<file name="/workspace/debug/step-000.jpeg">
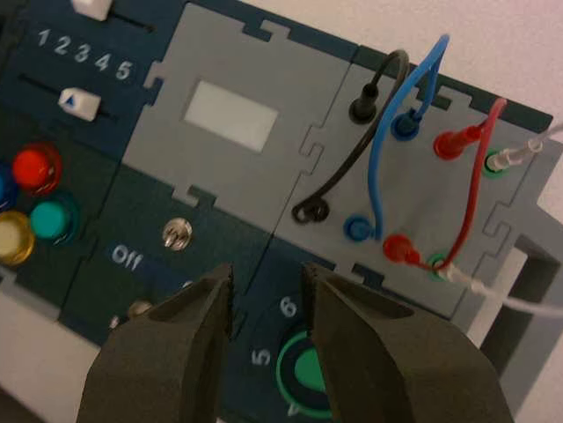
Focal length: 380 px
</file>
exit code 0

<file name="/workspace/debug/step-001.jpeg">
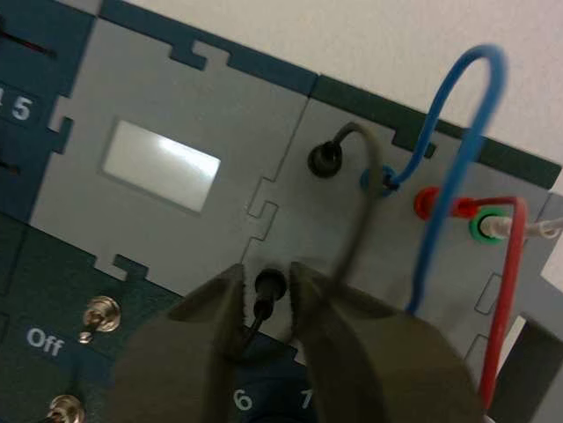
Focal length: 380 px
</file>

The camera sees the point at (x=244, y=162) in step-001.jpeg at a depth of 6.2 in.
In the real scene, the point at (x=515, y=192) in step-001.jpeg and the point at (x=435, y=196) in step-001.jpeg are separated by 1.1 in, point to point.
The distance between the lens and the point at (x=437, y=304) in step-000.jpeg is 7.7 in.
